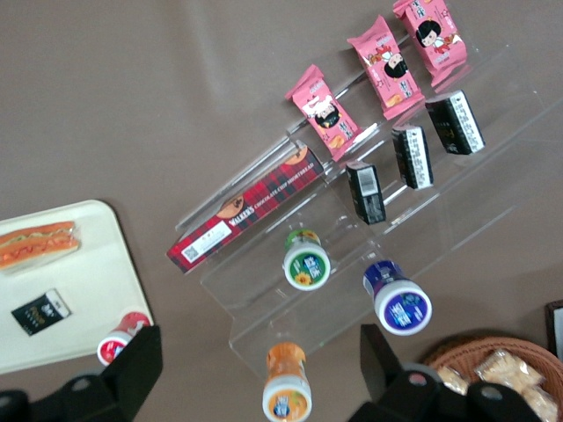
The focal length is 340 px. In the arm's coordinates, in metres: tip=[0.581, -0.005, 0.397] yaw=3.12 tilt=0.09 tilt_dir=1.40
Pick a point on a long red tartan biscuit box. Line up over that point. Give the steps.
Long red tartan biscuit box: pixel (246, 214)
Where the gripper would land: (281, 205)
Error right in the image ≈ -0.046 m
Error up in the image ≈ -0.012 m
Image right, in the arm's axes = (cos(yaw), sin(yaw)) = (cos(3.12), sin(3.12)) = (-1.000, 0.022)
Image up, in the arm's axes = (-sin(yaw), cos(yaw)) = (-0.022, -1.000)
Move = error right × image right + error up × image up = -0.046 × (-1.000, 0.022) + (-0.012) × (-0.022, -1.000) = (0.046, 0.011) m
New position = tip + move = (0.581, -0.005) + (0.046, 0.011) = (0.627, 0.006) m
Length of the move = √(0.046² + 0.011²) = 0.047 m
Lined up before the move (within 0.02 m)? 0.047 ≥ 0.02, so no
